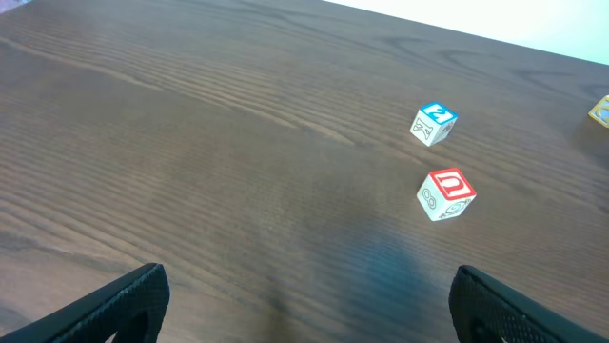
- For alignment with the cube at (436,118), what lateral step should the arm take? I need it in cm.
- 12.9 cm to the right
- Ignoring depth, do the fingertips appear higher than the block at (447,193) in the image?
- no
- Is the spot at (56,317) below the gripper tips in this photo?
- yes
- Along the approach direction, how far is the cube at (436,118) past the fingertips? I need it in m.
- ~0.229 m
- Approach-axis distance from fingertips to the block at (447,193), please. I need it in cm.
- ~14.2 cm
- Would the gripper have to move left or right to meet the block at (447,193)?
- right
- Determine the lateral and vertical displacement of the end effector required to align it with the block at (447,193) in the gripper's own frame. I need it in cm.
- 11.3 cm to the right and 5.1 cm down
